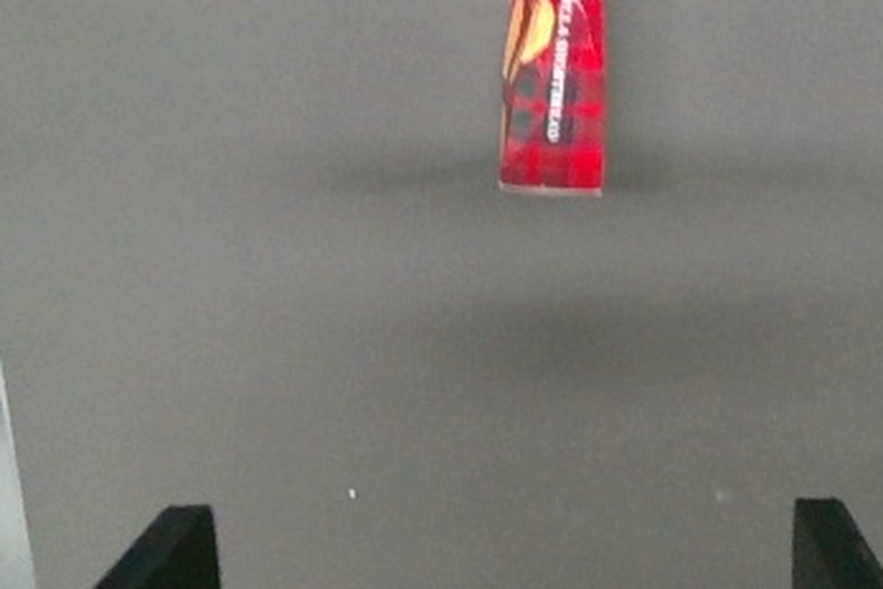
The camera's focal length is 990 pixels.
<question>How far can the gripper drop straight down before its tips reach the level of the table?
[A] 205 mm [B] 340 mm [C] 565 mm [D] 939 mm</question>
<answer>B</answer>
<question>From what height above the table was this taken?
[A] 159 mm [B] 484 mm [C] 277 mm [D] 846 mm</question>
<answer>B</answer>
